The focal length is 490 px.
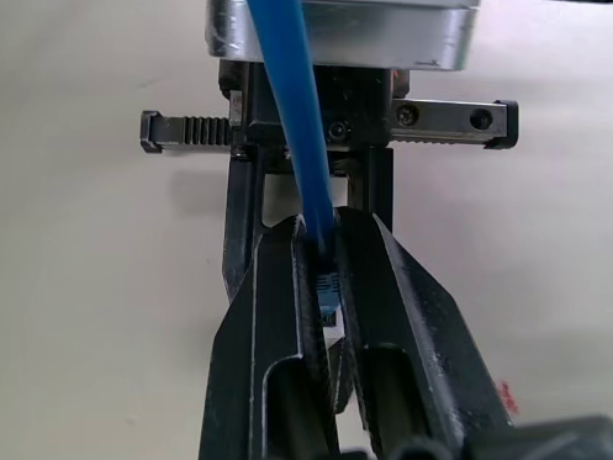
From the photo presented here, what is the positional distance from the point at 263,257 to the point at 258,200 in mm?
54

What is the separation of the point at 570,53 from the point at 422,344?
194 mm

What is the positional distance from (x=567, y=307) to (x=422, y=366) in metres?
0.145

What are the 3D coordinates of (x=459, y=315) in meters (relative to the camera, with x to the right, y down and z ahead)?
(0.021, 0.012, 0.069)

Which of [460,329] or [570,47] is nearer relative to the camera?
[460,329]

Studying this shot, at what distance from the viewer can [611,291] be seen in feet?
0.612

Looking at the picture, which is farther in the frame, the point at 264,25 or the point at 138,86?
the point at 138,86

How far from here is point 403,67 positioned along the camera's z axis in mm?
88

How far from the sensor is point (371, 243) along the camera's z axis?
0.079 m

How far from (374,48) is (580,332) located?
0.478 feet

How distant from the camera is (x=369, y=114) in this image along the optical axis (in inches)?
4.89

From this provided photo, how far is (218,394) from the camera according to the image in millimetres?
63

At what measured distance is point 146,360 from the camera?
0.536ft

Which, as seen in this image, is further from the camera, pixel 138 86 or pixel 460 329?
pixel 138 86

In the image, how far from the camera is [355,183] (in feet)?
0.442

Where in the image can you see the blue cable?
(278, 49)

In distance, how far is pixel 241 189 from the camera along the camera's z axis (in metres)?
0.133

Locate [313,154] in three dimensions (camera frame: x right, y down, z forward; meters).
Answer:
(0.001, -0.011, 0.070)
